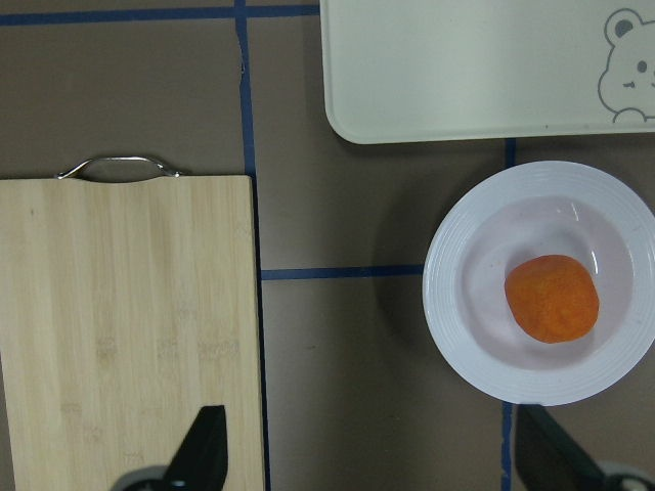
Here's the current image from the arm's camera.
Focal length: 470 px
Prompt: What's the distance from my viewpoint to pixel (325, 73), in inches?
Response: I'd say 16.8 inches.

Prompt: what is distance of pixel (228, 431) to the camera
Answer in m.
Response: 0.456 meters, roughly.

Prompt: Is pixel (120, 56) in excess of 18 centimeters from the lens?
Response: yes

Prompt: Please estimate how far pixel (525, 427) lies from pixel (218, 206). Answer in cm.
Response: Straight line: 34.4 centimeters.

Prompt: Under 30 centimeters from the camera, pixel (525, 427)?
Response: yes

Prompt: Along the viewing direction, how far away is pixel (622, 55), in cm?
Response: Somewhere near 43.2 centimeters.

